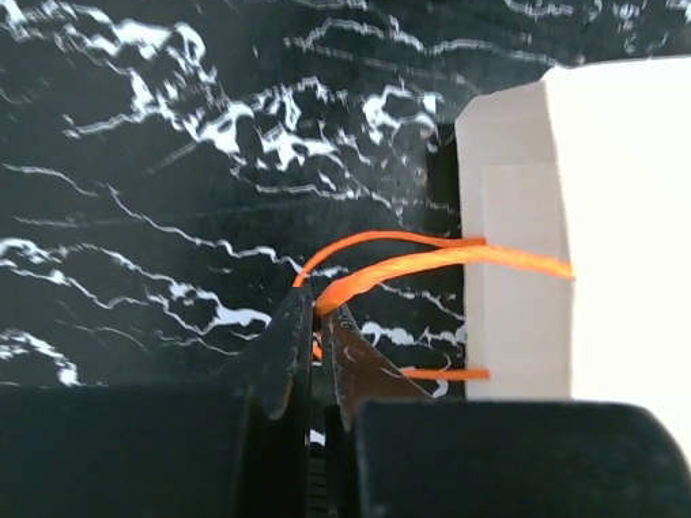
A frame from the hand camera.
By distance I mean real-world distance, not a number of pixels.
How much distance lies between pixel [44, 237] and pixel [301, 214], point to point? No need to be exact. About 145 mm
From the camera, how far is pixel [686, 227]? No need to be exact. About 165 mm
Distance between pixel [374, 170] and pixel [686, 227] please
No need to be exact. About 156 mm
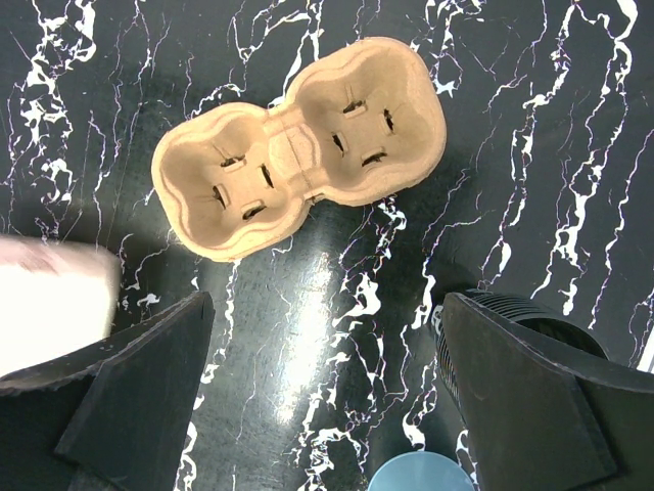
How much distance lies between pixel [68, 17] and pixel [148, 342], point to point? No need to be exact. About 403 mm
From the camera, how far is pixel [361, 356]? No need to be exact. About 378 mm
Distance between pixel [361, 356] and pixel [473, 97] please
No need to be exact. About 255 mm
